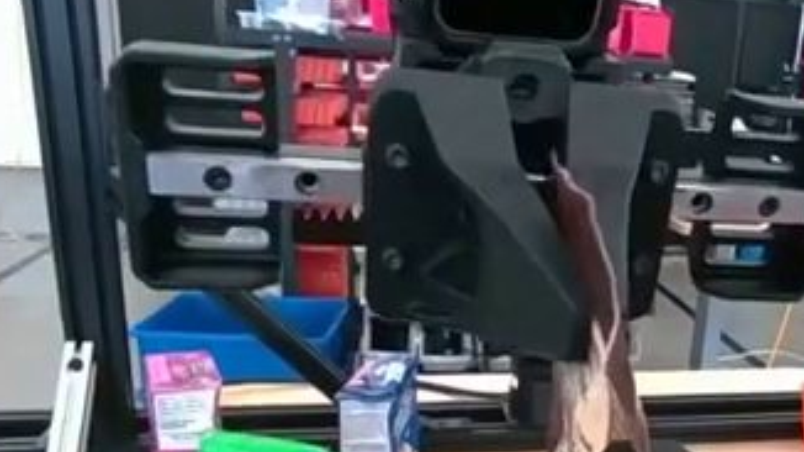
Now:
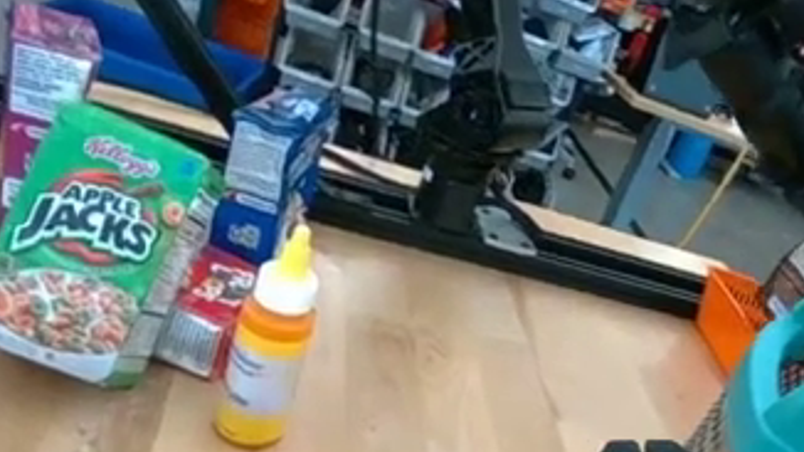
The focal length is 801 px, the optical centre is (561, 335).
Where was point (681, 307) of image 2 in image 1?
[786, 429]
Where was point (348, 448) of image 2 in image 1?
out of view
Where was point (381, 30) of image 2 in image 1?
hidden
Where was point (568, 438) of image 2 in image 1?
out of view
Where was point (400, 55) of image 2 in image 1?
hidden
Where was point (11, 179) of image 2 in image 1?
out of view
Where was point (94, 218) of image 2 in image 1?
out of view
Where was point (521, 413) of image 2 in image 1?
out of view
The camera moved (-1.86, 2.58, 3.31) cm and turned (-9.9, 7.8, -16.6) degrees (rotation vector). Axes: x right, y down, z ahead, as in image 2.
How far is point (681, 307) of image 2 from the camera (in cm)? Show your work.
Match in image 1: (786, 429)
Lens distortion: small
With the camera's turn undone = (786, 429) rotated by (9.9, -7.8, 16.6) degrees = (656, 334)
Parallax in y = 334 − 307 = 27 px
Pixels from centre = 334 − 335 = -1 px
Depth = (focal length × move down − pixels from centre × move ahead) / parallax = (801 × 2.58 − (-1) × 3.31) / 27 = (2066.58 − (-3.31)) / 27 = 2069.89 / 27 = 76.7 cm
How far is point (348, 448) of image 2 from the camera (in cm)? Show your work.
Match in image 1: out of view, so can't triangulate
Depth by eye ≈ 43.6 cm
